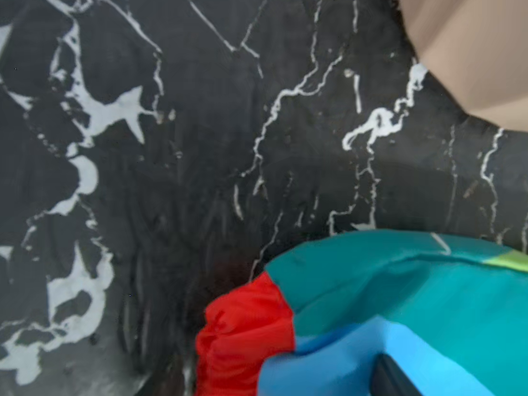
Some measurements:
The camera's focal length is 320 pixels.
Before approaching the rainbow-sleeve cuff at 234,358, the arm must first move 12 mm left and 16 mm up.
Measured from the camera, the rainbow-sleeve cuff at 234,358 is 81 mm away.
